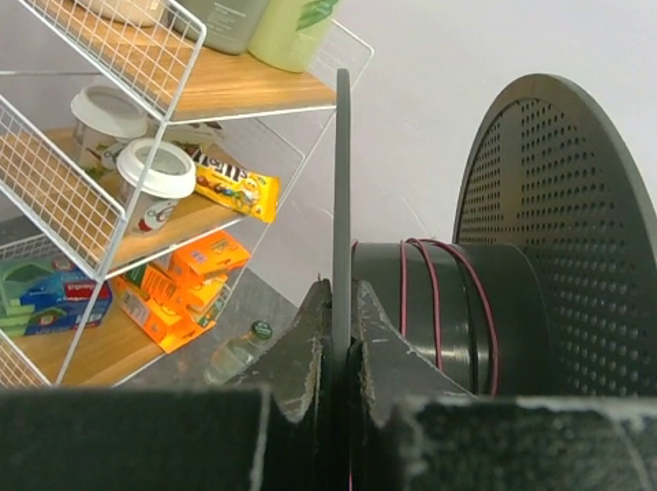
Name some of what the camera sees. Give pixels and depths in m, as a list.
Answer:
- spool (572, 248): 0.139 m
- rack (254, 97): 0.495 m

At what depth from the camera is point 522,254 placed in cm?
17.4

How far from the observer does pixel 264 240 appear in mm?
1011

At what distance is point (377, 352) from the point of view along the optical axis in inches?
3.39

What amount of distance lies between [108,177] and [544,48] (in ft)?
1.94

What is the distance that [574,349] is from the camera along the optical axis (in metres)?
0.14

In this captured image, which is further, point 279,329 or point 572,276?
point 279,329

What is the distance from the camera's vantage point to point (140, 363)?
71.5 centimetres

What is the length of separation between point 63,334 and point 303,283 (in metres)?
0.43

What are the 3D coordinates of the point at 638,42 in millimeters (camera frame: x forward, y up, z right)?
(677, 269, 411)

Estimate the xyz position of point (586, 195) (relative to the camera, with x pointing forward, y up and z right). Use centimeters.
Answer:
(13.4, 1.3, 6.6)

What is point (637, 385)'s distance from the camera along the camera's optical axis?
110 millimetres

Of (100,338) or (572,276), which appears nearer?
(572,276)

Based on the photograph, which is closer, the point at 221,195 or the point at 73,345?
the point at 73,345

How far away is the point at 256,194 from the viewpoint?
0.64m

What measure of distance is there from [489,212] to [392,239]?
70.3 centimetres

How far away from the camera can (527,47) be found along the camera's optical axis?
2.394 feet

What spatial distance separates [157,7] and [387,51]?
1.368 ft
